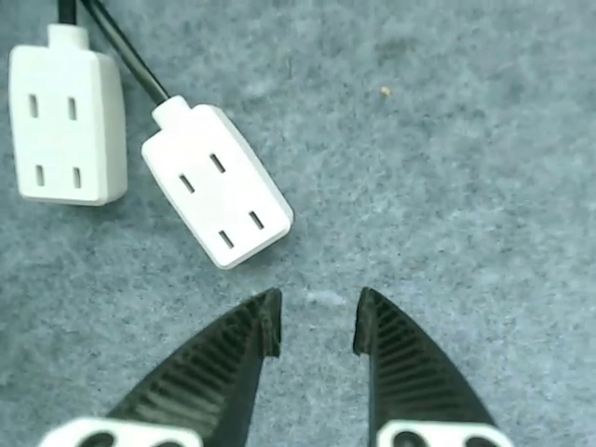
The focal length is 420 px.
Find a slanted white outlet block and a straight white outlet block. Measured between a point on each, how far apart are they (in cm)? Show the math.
Slanted white outlet block: at (215, 183), depth ≈ 13.3 cm
Straight white outlet block: at (68, 116), depth ≈ 13.2 cm
Difference across the image ≈ 5.0 cm
Depth difference = 13.3 − 13.2 = 0.1 cm
Total distance = √(difference across the image² + depth difference²) = √(5.0² + 0.1²) = 5.0 cm
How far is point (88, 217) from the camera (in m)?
0.160
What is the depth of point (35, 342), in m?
0.174
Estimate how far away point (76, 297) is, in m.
0.168
